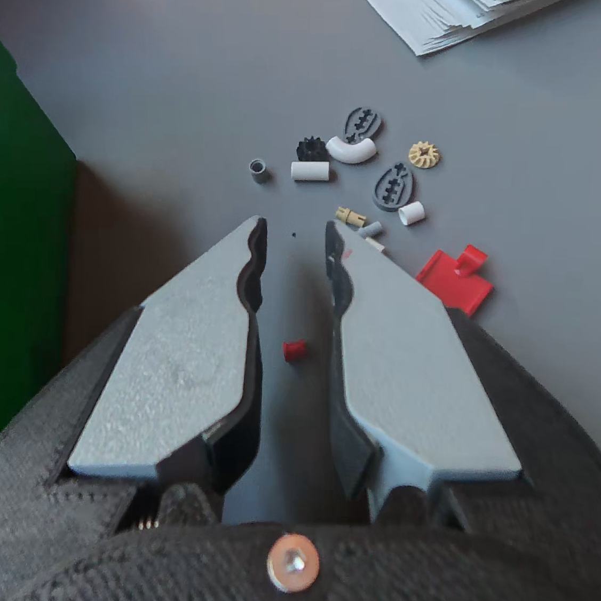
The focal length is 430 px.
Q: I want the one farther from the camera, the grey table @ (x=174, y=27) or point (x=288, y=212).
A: The grey table @ (x=174, y=27) is more distant.
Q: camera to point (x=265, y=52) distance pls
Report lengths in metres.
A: Its depth is about 0.208 metres.
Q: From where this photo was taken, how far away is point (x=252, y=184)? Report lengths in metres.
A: Approximately 0.186 metres.
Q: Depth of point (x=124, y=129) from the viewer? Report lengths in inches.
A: About 7.9 inches.
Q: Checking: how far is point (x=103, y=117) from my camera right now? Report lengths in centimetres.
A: I'd estimate 20.4 centimetres.
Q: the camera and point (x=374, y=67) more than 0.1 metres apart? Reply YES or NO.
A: YES.
